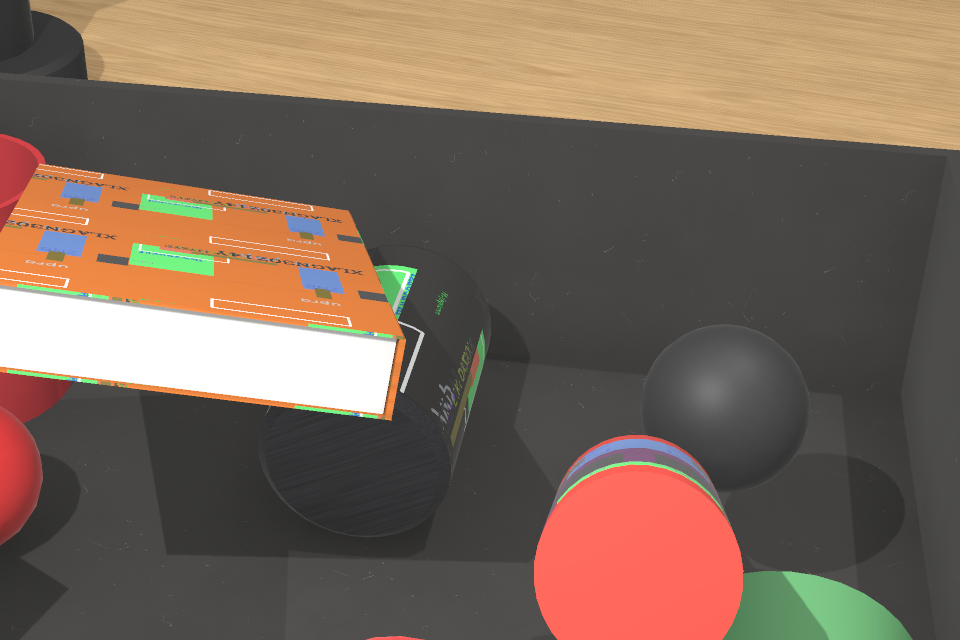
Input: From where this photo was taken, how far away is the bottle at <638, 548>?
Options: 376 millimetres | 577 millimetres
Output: 376 millimetres
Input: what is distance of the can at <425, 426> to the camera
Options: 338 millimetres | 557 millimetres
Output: 557 millimetres
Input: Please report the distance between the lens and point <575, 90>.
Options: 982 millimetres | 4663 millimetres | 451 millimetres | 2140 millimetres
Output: 982 millimetres
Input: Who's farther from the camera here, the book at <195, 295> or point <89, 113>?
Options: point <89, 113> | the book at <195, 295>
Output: point <89, 113>
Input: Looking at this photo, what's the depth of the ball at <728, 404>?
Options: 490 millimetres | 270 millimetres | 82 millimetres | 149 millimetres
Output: 490 millimetres
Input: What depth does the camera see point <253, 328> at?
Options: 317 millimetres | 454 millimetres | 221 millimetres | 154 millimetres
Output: 454 millimetres
